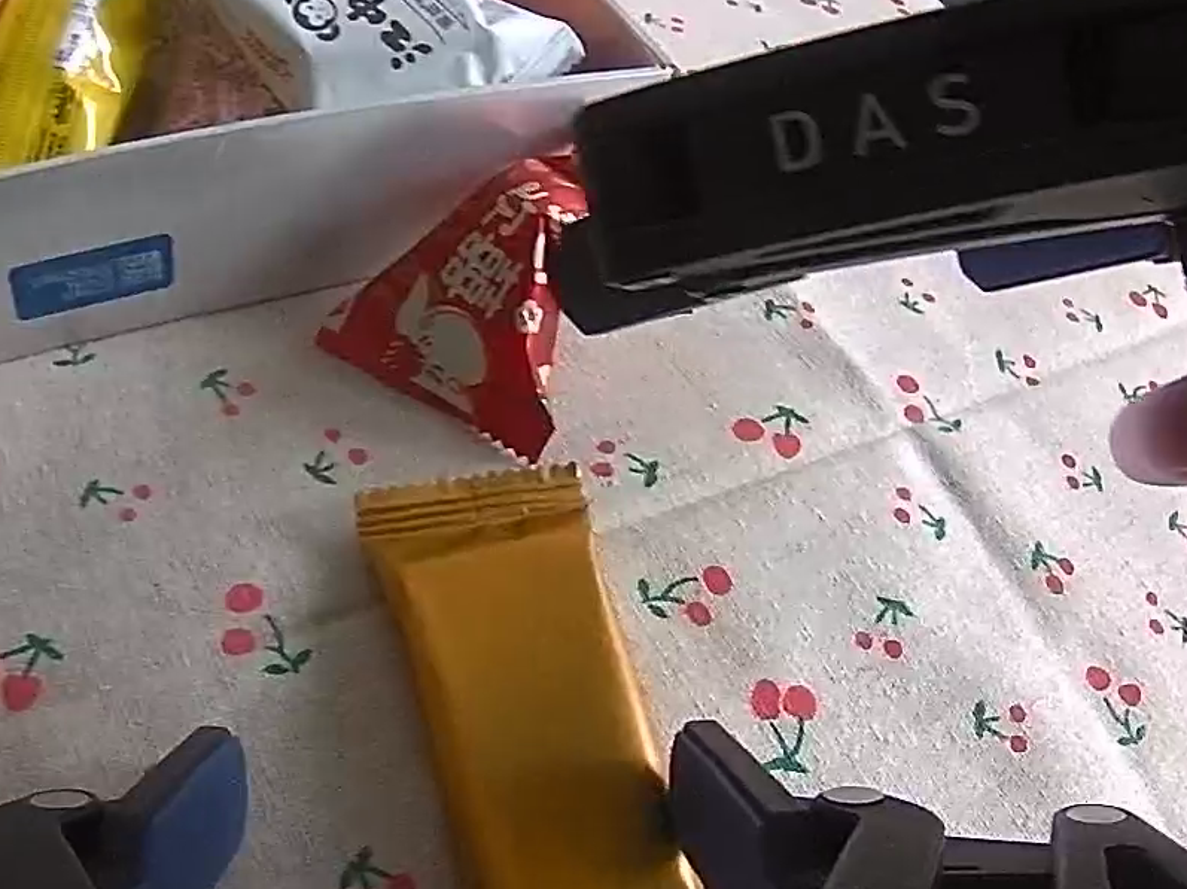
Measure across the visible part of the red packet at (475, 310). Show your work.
Actual size ~ 5.5 cm
Edge pixels: (425, 402), (558, 159)
Size in pixels = sqrt((558 - 425)**2 + (402 - 159)**2) = 277 px
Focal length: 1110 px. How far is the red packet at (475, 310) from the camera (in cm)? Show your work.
Distance = focal length * actual size / size in pixels = 1110 * 5.5 / 277 = 22.0 cm
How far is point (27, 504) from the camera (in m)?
0.191
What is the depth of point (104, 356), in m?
0.214
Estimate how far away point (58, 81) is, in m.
0.206
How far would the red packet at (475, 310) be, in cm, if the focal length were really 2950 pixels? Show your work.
Distance = focal length * actual size / size in pixels = 2950 * 5.5 / 277 = 58.6 cm
